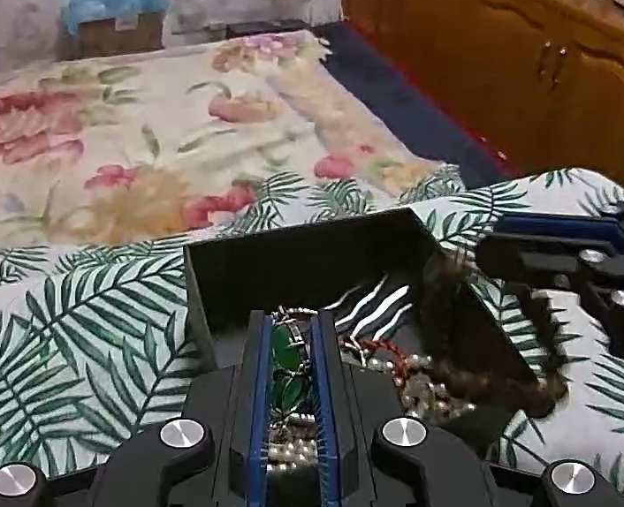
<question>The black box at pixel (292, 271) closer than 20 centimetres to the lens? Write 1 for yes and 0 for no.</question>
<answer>0</answer>
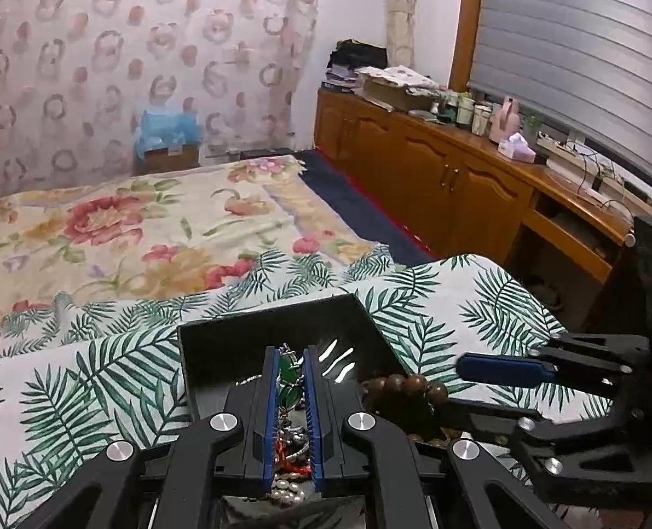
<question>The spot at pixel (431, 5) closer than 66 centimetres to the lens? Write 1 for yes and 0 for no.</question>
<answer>0</answer>
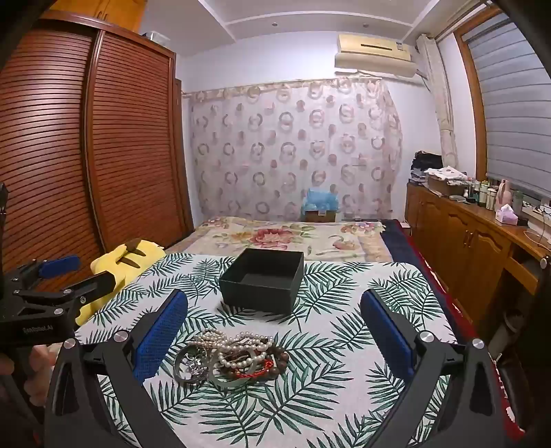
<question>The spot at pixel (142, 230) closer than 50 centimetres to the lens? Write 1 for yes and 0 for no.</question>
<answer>0</answer>
